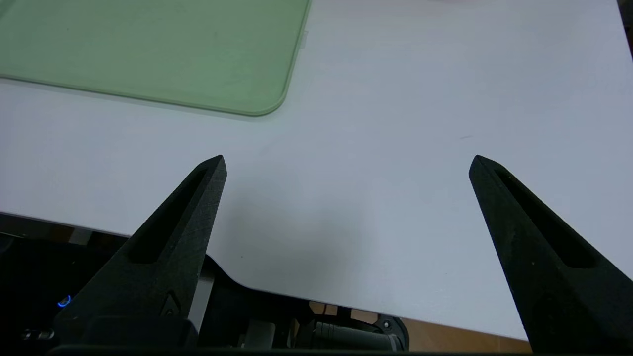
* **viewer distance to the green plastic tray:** 37.6 centimeters.
